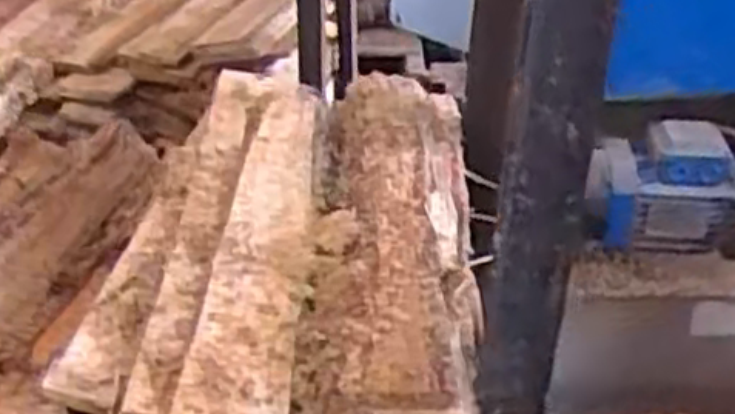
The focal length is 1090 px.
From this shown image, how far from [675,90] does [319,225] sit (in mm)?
715

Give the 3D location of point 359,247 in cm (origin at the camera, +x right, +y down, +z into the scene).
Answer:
(-0.6, 3.1, 84.1)

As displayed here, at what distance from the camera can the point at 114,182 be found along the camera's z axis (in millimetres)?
1121

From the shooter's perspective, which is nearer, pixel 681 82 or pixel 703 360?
pixel 681 82

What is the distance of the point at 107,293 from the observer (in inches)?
32.83

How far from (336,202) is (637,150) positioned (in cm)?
60.2

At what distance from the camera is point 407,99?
1080mm

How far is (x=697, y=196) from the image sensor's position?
1.387m

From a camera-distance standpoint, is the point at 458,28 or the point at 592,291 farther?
the point at 592,291

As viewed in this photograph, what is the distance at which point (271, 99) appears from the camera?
1.067 metres

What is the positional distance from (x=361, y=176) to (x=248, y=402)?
0.934 ft

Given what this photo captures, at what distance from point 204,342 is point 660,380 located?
1222mm

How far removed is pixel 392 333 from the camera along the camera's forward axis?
2.383ft

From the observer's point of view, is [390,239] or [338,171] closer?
[390,239]

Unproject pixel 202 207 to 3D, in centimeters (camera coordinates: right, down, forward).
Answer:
(-14.2, 0.0, 93.6)

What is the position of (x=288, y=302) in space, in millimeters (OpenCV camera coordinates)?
(-58, 71, 806)

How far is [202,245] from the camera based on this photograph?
89.4 centimetres

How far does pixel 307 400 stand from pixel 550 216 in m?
0.212

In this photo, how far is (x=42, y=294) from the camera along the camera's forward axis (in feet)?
2.885

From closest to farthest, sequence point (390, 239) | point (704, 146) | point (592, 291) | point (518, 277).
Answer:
1. point (518, 277)
2. point (390, 239)
3. point (704, 146)
4. point (592, 291)

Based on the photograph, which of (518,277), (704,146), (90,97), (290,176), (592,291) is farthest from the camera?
(90,97)

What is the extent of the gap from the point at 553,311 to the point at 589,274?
1.085m

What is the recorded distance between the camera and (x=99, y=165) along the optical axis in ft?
3.641
